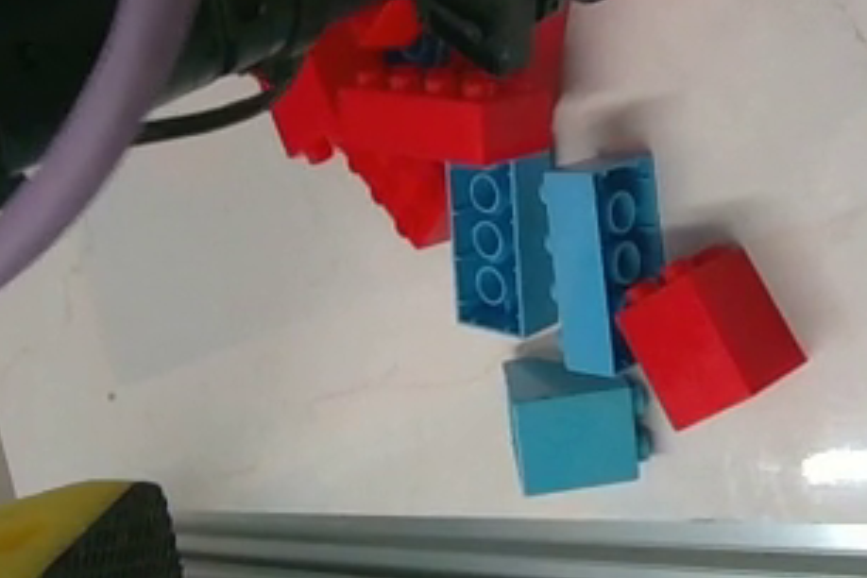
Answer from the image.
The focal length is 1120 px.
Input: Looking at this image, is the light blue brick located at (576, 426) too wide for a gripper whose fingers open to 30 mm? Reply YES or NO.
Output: YES.
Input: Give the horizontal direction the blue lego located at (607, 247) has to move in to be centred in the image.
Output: Left.
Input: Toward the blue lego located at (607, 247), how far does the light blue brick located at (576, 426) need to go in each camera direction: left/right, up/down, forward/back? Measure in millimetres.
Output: Right by 9 mm; up by 59 mm; back by 21 mm.
